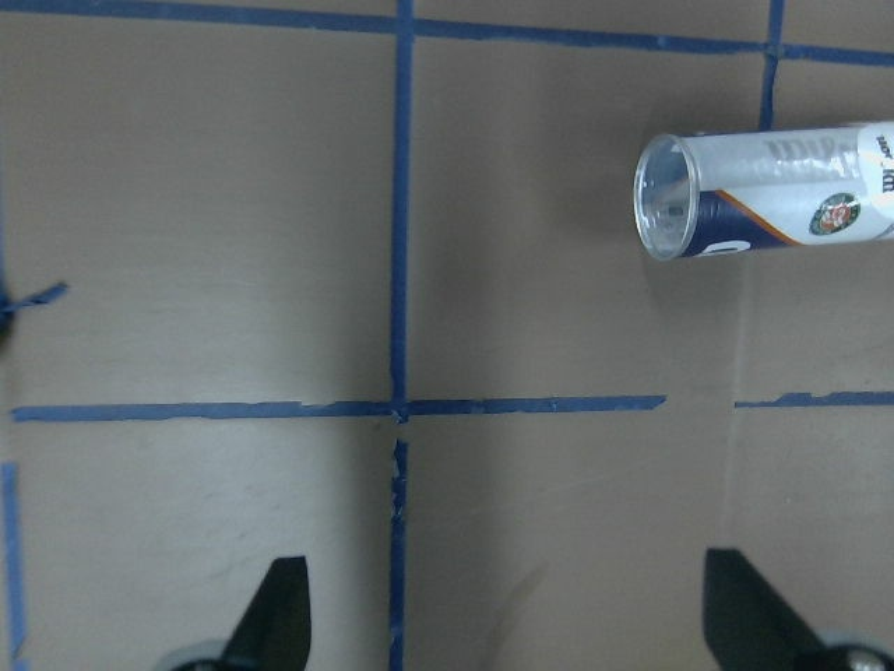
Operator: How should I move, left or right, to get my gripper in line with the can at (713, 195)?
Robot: Right!
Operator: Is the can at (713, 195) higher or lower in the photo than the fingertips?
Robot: Higher.
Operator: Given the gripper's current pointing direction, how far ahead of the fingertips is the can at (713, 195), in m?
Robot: 0.196 meters forward.
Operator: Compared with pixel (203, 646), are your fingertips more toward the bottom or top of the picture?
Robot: Top.
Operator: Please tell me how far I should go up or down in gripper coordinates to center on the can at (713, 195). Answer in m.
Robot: 0.114 meters up.
